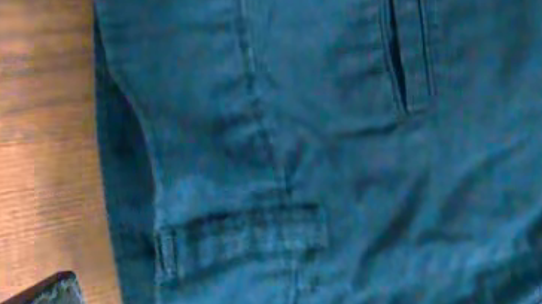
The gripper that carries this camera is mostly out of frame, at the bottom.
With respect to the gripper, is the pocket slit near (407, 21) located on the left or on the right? Right.
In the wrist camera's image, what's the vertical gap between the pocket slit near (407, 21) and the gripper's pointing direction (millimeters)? Up by 28 mm.
